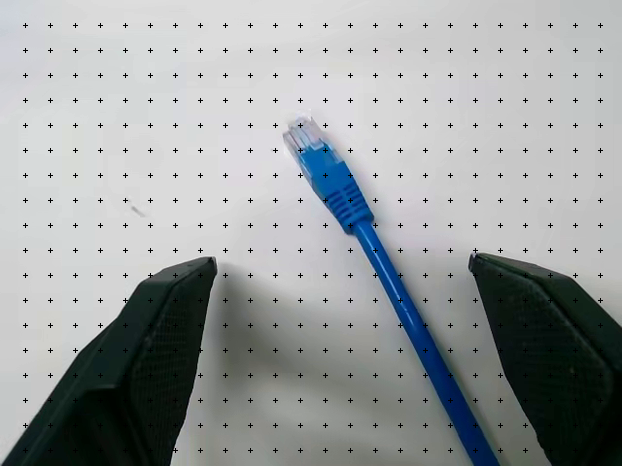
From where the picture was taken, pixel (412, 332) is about ten centimetres away.
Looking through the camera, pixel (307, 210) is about eleven centimetres away.
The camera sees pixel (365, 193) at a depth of eleven centimetres.
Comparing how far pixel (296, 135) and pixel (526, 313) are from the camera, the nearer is pixel (526, 313).
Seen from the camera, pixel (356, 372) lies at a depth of ten centimetres.
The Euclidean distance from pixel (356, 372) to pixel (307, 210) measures five centimetres.
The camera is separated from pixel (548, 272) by eight centimetres.
